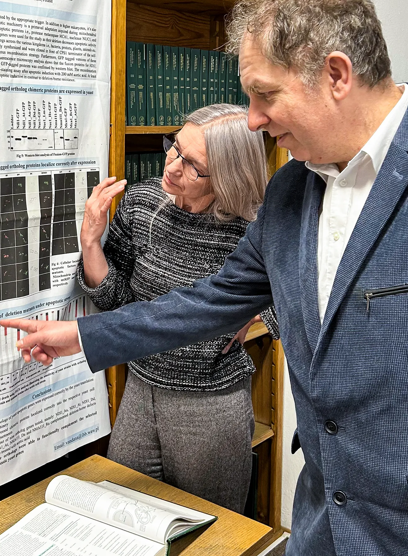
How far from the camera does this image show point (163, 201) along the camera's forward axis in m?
1.76

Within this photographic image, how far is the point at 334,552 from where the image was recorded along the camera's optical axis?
1.18 metres

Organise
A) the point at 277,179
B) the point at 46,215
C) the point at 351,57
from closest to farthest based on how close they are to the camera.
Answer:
1. the point at 351,57
2. the point at 277,179
3. the point at 46,215

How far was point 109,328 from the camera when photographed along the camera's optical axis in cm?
138

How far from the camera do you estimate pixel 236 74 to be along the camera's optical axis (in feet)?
7.82

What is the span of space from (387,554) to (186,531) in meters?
0.47

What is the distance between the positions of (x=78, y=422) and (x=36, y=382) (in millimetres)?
208

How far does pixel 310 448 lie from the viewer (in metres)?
1.20

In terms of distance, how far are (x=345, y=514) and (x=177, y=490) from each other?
0.59 meters

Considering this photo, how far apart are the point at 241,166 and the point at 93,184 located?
395 mm

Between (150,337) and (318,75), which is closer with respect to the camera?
(318,75)

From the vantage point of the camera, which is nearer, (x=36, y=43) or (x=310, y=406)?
(x=310, y=406)

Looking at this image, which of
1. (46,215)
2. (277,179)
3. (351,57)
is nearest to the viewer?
(351,57)

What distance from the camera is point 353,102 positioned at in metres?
1.05

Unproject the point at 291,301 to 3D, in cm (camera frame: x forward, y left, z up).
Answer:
(118, -16, -4)

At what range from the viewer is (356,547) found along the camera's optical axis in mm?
1107

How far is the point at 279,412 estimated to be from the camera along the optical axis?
2689mm

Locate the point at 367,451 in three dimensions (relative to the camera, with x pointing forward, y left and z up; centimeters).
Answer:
(107, -27, -28)

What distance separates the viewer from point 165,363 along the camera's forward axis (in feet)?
5.76

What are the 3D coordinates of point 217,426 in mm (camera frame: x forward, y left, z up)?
(1772, -37, -400)

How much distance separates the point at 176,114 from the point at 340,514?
140 centimetres

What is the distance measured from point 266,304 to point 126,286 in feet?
1.75

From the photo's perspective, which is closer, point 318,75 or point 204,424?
point 318,75
